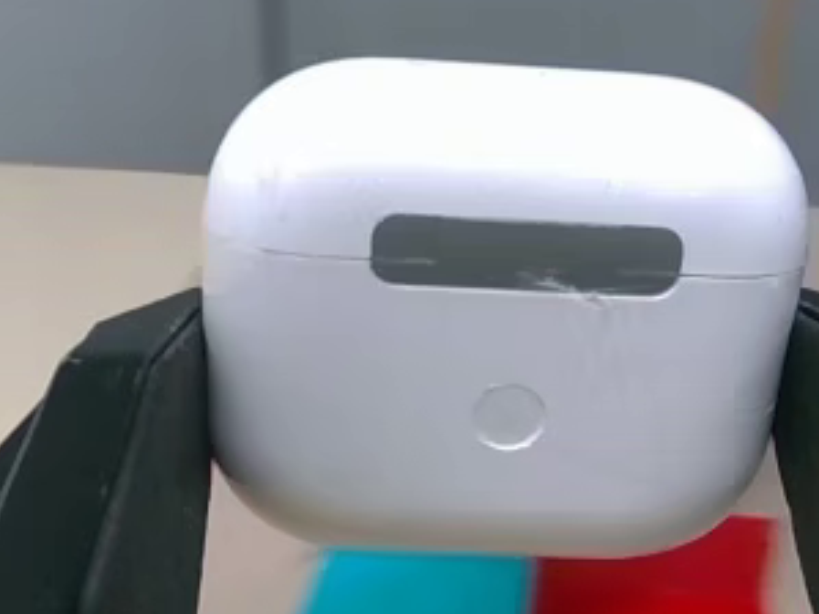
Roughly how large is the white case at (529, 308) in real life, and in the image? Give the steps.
Real size ≈ 4.8 cm
Endpoints: (206, 296), (789, 319)
Size in pixels = √((789 − 206)² + (319 − 296)²) = 583 px
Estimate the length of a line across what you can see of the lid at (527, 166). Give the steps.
Real size ≈ 4.7 cm
Endpoints: (220, 152), (800, 180)
Size in pixels = √((800 − 220)² + (180 − 152)²) = 581 px
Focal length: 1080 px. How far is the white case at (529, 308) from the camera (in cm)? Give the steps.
Distance from the camera = focal length × real size / size in pixels = 1080 × 4.8 / 583 = 8.9 cm
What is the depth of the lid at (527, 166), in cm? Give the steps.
Distance from the camera = focal length × real size / size in pixels = 1080 × 4.7 / 581 = 8.7 cm
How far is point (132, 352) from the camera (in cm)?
8.5
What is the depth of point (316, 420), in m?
0.088
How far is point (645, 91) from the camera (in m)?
0.089
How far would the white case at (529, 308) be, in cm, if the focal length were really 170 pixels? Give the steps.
Distance from the camera = focal length × real size / size in pixels = 170 × 4.8 / 583 = 1.4 cm
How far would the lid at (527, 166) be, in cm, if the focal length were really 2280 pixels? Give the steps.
Distance from the camera = focal length × real size / size in pixels = 2280 × 4.7 / 581 = 18.4 cm
